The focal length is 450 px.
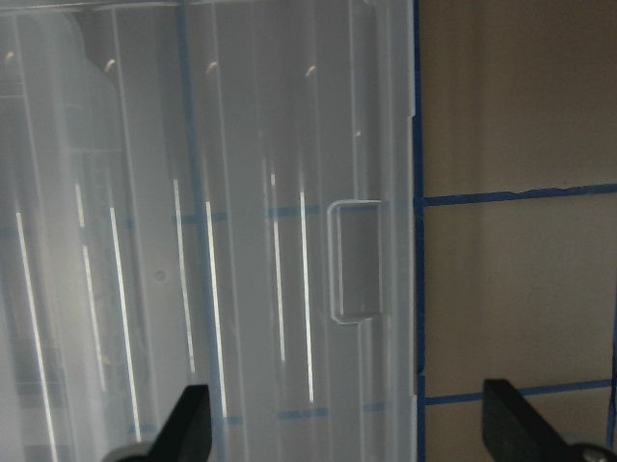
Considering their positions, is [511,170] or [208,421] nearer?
[208,421]

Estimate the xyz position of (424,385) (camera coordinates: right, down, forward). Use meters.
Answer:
(0.132, 0.176, 0.514)

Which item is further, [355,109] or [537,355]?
[537,355]

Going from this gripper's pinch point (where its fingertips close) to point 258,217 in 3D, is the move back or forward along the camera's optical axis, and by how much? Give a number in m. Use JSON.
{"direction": "forward", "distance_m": 0.310}

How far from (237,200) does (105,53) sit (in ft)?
0.621

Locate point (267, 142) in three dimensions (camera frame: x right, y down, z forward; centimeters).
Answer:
(-4.3, -9.2, 45.8)

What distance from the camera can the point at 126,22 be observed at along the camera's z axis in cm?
43.0

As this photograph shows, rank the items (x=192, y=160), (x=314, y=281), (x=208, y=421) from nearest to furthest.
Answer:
(x=208, y=421)
(x=192, y=160)
(x=314, y=281)

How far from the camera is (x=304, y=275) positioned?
48.4 centimetres

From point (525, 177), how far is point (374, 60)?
0.670 ft

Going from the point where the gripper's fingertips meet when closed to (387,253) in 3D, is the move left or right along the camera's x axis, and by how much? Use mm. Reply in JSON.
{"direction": "right", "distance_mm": 72}

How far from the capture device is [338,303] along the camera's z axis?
492 mm

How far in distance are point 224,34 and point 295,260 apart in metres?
0.239

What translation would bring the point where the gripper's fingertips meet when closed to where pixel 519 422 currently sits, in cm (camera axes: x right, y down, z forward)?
(4.4, -0.7, -4.1)

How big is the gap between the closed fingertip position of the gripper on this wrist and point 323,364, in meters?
0.354

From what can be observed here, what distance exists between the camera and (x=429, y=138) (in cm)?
46.6

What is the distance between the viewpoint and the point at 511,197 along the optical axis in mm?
482

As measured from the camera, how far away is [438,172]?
47.3cm

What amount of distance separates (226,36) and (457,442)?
0.517m

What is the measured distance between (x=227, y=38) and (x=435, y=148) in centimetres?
23.8

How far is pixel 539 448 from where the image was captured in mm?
110

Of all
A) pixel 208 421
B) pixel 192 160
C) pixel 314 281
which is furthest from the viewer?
pixel 314 281

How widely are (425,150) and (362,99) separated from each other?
8.4 centimetres

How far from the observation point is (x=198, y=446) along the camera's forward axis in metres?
0.131

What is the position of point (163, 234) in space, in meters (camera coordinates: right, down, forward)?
(-0.152, 0.002, 0.466)

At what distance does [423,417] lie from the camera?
51.9cm

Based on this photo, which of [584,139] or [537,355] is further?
[537,355]
